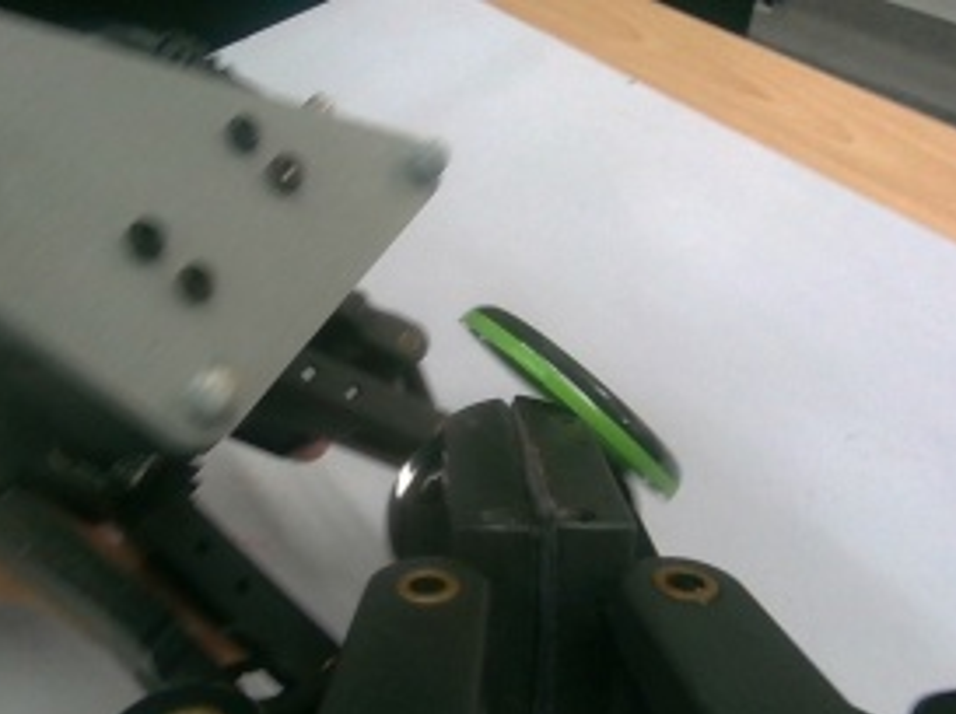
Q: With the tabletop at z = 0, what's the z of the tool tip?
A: 11.8 centimeters.
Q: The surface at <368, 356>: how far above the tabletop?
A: 8.8 centimeters.
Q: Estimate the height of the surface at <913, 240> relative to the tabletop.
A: 0.0 centimeters.
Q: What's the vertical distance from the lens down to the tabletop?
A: 21.3 centimeters.
